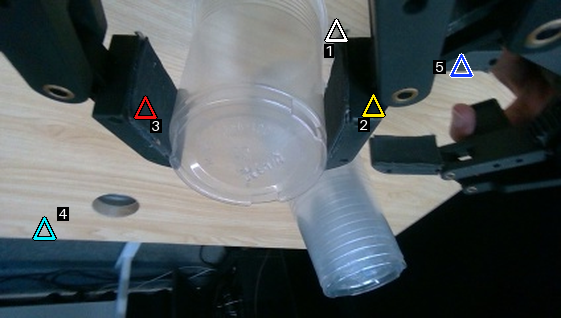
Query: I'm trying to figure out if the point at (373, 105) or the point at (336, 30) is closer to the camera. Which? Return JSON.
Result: {"answer": "point at (373, 105)"}
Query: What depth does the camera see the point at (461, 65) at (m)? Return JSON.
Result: {"answer_m": 0.112}
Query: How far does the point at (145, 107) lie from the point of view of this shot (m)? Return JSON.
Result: {"answer_m": 0.076}
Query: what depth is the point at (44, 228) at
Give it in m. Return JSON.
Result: {"answer_m": 0.346}
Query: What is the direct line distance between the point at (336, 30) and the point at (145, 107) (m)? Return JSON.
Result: {"answer_m": 0.211}
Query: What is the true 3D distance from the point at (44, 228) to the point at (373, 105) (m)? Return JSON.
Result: {"answer_m": 0.426}
